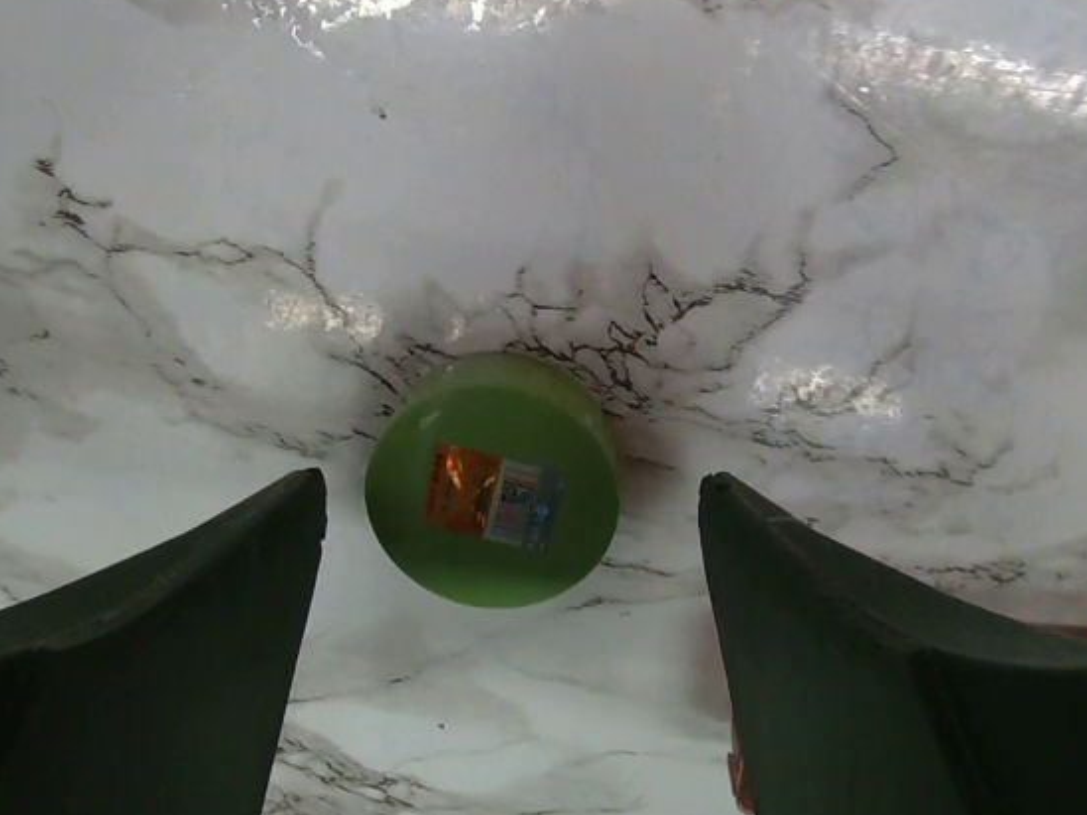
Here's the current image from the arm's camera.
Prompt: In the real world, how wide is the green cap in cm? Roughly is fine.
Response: 5

